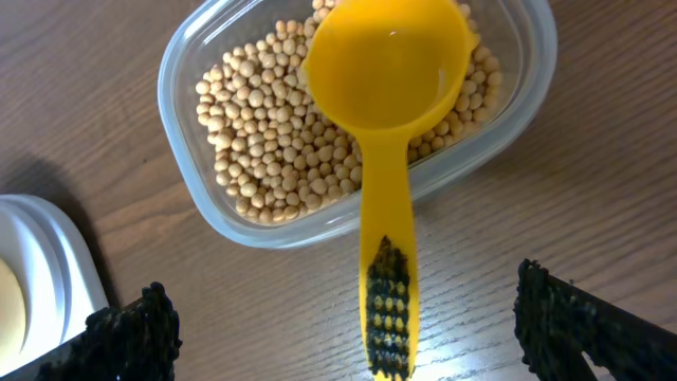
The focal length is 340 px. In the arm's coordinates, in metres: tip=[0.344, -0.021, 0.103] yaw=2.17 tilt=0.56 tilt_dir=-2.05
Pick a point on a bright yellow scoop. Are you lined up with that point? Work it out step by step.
Bright yellow scoop: at (394, 46)
Where the gripper would land: (360, 289)
Offset right in the picture ≈ 0.010 m
Offset up in the picture ≈ 0.101 m
Picture right, in the arm's axes = (cos(yaw), sin(yaw)) = (cos(2.17), sin(2.17)) = (-0.564, 0.826)
Picture up, in the arm's axes = (-sin(yaw), cos(yaw)) = (-0.826, -0.564)
Move = offset right · picture right + offset up · picture up = 0.010 · (-0.564, 0.826) + 0.101 · (-0.826, -0.564) = (-0.089, -0.049) m
New position = tip + move = (0.344, -0.021) + (-0.089, -0.049) = (0.255, -0.070) m
Length of the move = √((-0.089)² + (-0.049)²) = 0.102 m
Lined up (within 0.02 m)? 0.102 ≥ 0.02, so no
